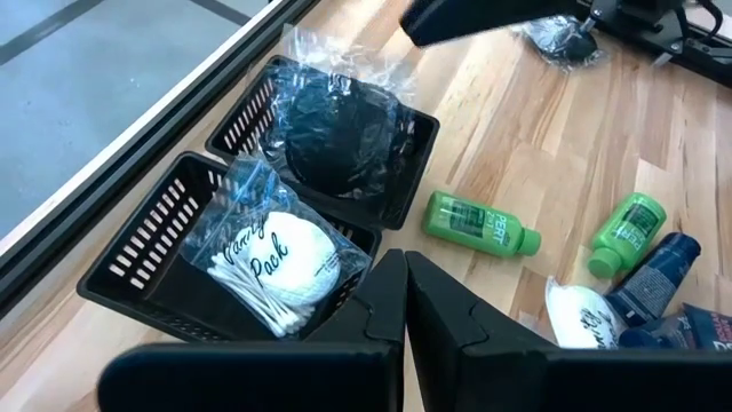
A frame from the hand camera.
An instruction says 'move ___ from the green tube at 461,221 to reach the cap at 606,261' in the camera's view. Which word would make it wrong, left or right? left
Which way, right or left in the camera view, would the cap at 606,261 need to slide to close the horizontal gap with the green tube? left
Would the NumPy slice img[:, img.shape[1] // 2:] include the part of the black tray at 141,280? no
